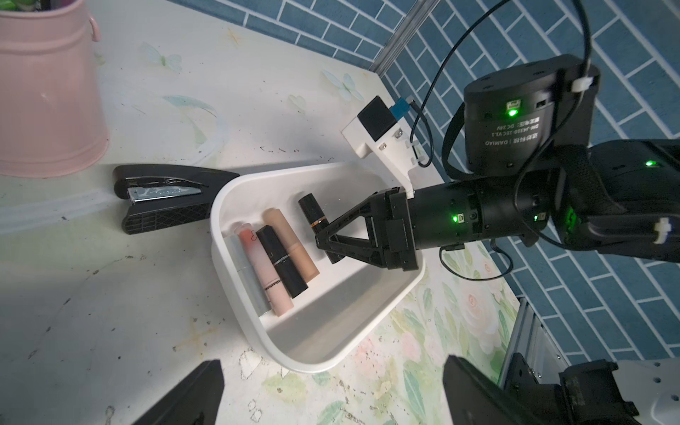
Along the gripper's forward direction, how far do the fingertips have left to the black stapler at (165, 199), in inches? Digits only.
5
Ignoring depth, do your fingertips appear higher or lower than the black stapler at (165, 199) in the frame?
lower
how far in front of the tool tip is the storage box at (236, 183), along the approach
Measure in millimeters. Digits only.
126
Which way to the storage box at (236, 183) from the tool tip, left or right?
left
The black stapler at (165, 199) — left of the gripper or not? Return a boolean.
true
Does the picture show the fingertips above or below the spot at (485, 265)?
below
